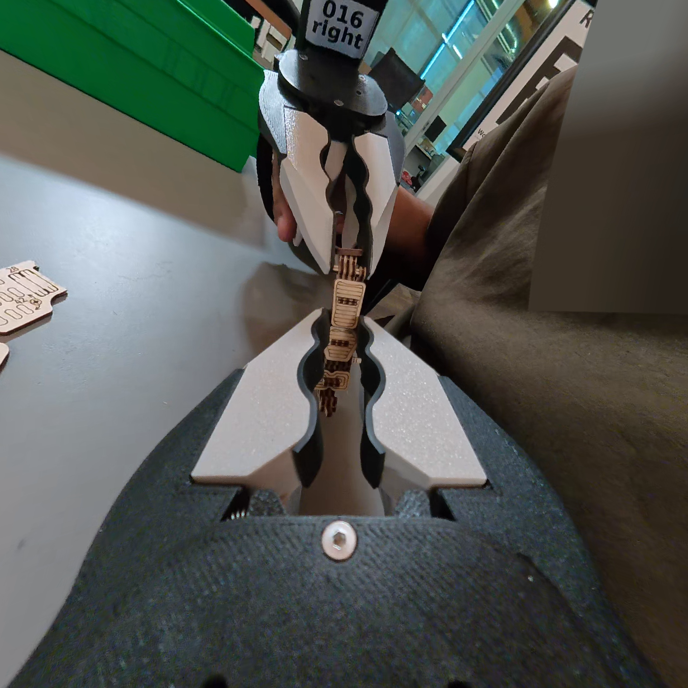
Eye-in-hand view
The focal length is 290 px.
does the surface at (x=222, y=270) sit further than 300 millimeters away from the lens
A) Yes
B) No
B)
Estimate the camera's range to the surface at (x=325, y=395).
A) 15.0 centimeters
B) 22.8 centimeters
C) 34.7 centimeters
A)
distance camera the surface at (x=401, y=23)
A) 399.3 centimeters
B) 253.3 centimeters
A)
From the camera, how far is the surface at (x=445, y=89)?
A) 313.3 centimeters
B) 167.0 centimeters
A)
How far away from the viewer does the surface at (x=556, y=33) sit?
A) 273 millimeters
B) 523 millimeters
B)
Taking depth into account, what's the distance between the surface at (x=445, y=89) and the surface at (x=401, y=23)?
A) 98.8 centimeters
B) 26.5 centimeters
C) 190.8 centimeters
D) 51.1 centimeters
C)
